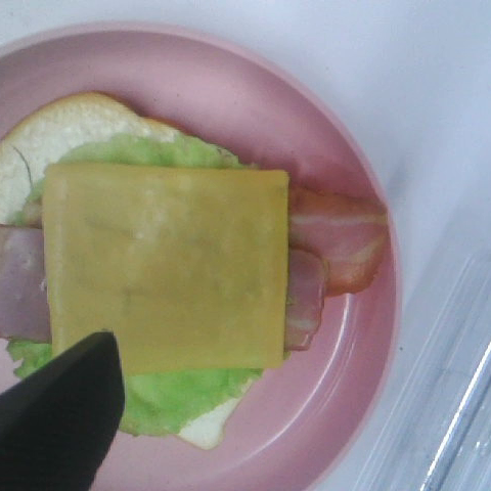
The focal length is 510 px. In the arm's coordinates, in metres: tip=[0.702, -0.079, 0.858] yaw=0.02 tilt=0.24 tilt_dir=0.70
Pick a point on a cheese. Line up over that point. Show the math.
Cheese: at (165, 265)
Going straight down, the gripper lands at: (264, 264)
Gap right in the image ≈ -0.036 m
Gap up in the image ≈ 0.002 m
Image right, in the arm's axes = (cos(yaw), sin(yaw)) = (cos(0.02), sin(0.02)) = (1.000, 0.020)
Image up, in the arm's axes = (-sin(yaw), cos(yaw)) = (-0.020, 1.000)
Move = gap right · image right + gap up · image up = -0.036 · (1.000, 0.020) + 0.002 · (-0.020, 1.000) = (-0.036, 0.001) m
Goal = tip + move = (0.702, -0.079) + (-0.036, 0.001) = (0.666, -0.078) m
Distance to move = √((-0.036)² + 0.001²) = 0.036 m
Already lined up (within 0.02 m)? 0.036 ≥ 0.02, so no
